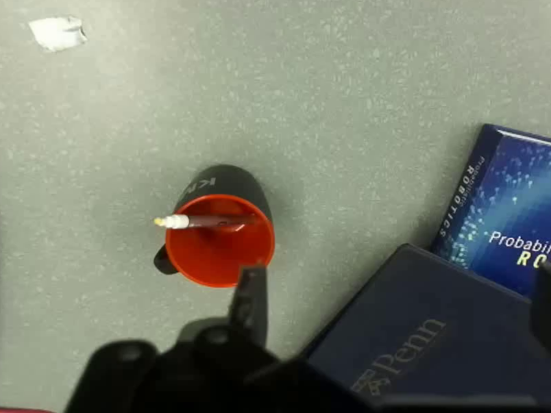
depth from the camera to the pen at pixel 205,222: 42 cm
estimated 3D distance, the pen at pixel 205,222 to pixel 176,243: 3 cm
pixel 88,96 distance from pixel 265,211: 18 cm
